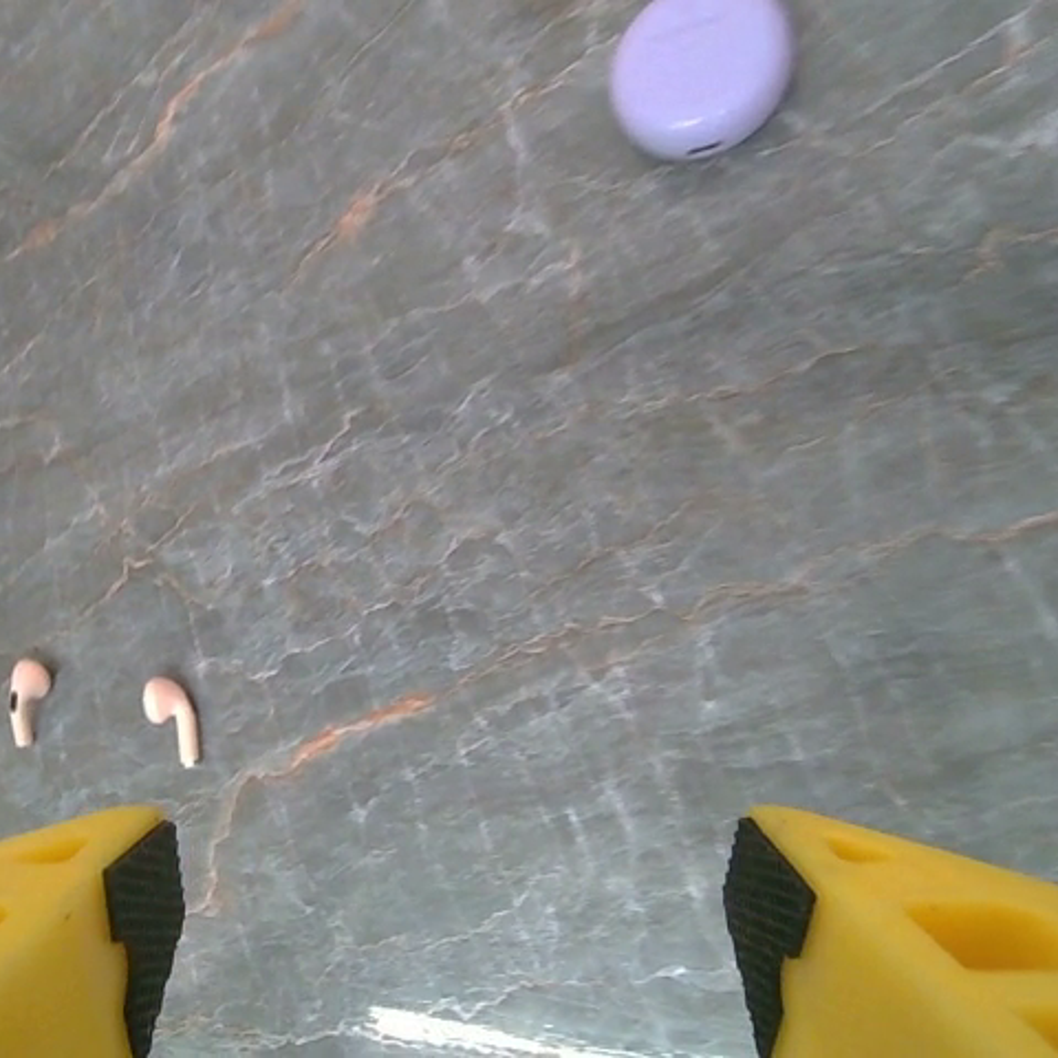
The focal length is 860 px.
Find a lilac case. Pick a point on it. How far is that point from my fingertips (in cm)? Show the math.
Where the fingertips would meet: pixel (453, 846), depth: about 9.3 cm
Lilac case: pixel (704, 73), depth: about 23.1 cm
Ahead = object depth - fingertip depth = 23.1 - 9.3 = 13.8 cm
Right of the fingertips: about 6.8 cm
Down from the fingertips: about -15.6 cm
Distance = sqrt(ahead^2 + right^2 + down^2) = sqrt(13.8^2 + 6.8^2 + (-15.6)^2) = 21.9 cm
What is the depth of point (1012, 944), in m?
0.069
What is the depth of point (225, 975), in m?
0.275
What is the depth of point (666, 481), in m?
0.238
